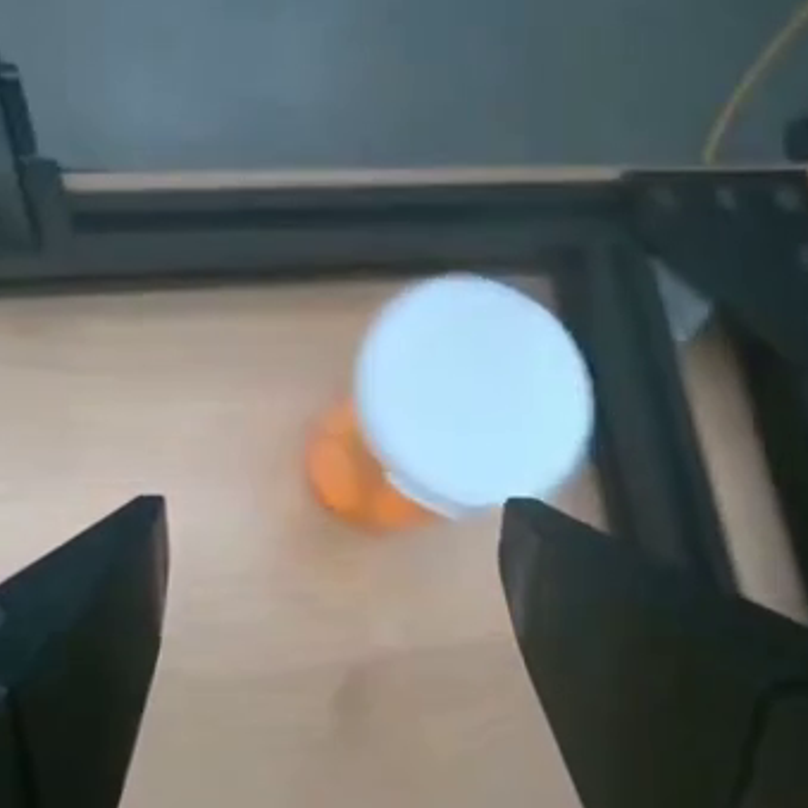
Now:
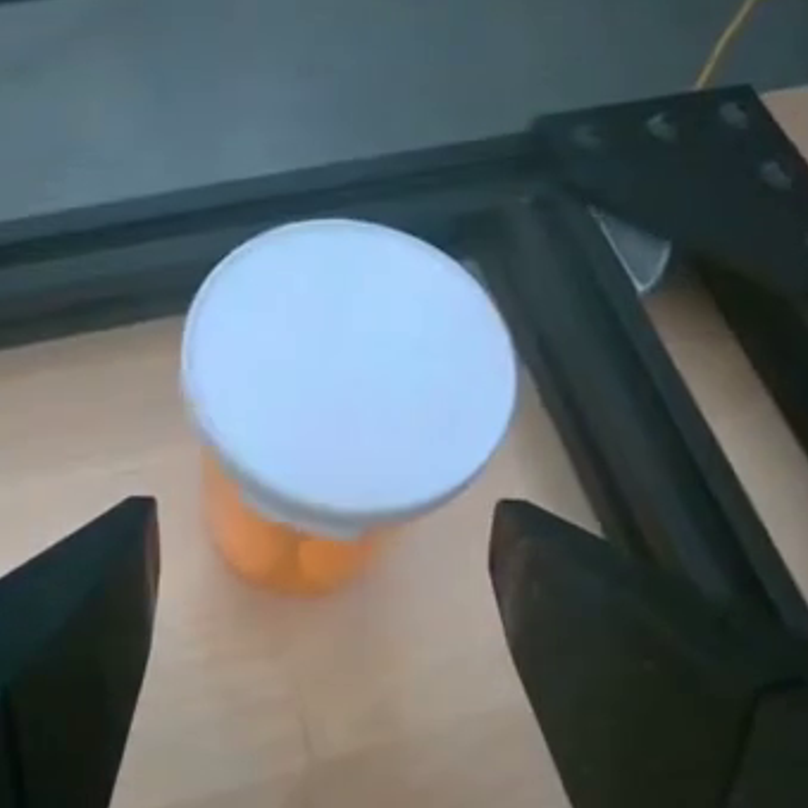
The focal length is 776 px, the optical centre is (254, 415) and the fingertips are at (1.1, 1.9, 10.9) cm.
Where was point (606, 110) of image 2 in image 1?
[684, 176]
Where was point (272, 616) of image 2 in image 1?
[344, 542]
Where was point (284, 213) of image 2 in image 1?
[409, 220]
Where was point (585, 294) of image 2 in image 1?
[632, 332]
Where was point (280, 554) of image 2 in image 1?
[360, 500]
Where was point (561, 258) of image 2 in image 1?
[620, 298]
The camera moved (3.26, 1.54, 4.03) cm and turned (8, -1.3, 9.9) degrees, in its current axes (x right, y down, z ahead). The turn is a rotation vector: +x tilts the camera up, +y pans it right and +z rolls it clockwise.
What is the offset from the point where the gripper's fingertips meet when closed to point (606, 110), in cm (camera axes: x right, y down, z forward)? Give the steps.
Match in image 1: (684, 176)
Lens distortion: small
Without the rotation = (684, 176) rotated by (-8, 1.3, -9.9) degrees = (653, 219)
Shift in y = 219 - 110 = 109 px
Pixels from centre = 219 - 415 = -196 px
Depth = (focal length * move down - pixels from centre * move ahead) / shift = (776 * 1.54 - (-196) * 4.03) / 109 = (1195.04 - (-789.88)) / 109 = 1984.92 / 109 = 18.2 cm
Right of the camera = (x - centre x) * depth / focal length = (606 - 254) * 18.2 / 776 = 8.3 cm
Down from the camera = (y - centre y) * depth / focal length = (110 - 415) * 18.2 / 776 = -7.2 cm
Offset = (right, down, depth) - fingertips = (8.3, -7.2, 18.2) - (1.1, 1.9, 10.9) = (7.2, -9.1, 7.3) cm
Between the fingers? no
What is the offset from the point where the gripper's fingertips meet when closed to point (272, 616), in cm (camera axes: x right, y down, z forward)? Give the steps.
Match in image 1: (344, 542)
Lens distortion: small
Without the rotation = (344, 542) rotated by (-8, 1.3, -9.9) degrees = (396, 637)
Shift in x = 396 - 272 = 124 px
Pixels from centre = 396 - 254 = 142 px
Depth = (focal length * move right - pixels from centre * move ahead) / shift = (776 * 3.26 - 142 * 4.03) / 124 = (2529.76 - 572.26) / 124 = 1957.5 / 124 = 15.8 cm
Right of the camera = (x - centre x) * depth / focal length = (272 - 254) * 15.8 / 776 = 0.4 cm
Down from the camera = (y - centre y) * depth / focal length = (616 - 415) * 15.8 / 776 = 4.1 cm
Offset = (right, down, depth) - fingertips = (0.4, 4.1, 15.8) - (1.1, 1.9, 10.9) = (-0.7, 2.2, 4.9) cm
Between the fingers? no
